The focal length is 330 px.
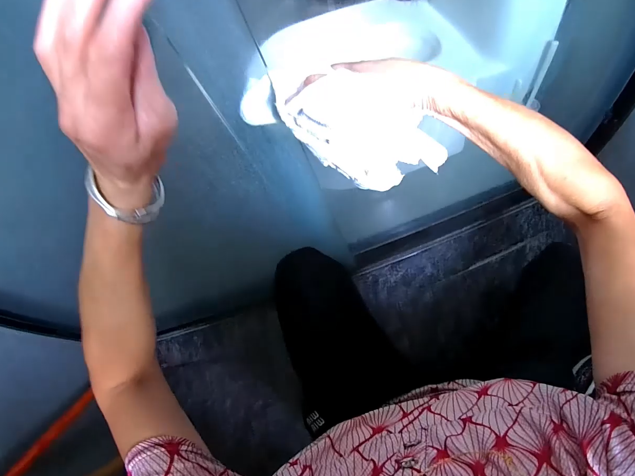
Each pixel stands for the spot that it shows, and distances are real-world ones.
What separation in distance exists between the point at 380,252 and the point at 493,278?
30.8cm

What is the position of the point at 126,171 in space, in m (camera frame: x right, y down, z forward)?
(-0.103, -0.035, 0.150)

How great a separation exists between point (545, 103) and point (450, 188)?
1.375 ft

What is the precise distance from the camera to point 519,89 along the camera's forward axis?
68.9 cm

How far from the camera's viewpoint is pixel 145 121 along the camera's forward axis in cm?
13.7

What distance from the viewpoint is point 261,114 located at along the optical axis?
0.874 ft

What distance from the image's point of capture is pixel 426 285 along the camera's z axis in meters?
0.789

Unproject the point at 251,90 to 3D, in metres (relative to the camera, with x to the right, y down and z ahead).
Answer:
(-0.056, -0.122, 0.247)

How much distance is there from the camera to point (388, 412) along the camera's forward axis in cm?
26.5

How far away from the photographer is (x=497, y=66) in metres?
0.611

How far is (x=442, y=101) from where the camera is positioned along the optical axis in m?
0.227

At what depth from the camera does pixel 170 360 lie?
0.849 m

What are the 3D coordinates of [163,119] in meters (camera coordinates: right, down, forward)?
(-0.080, -0.060, 0.145)

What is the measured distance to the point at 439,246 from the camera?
31.19 inches

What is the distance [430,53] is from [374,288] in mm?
616

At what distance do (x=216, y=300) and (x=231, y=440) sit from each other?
391 millimetres

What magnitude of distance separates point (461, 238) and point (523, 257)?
183mm
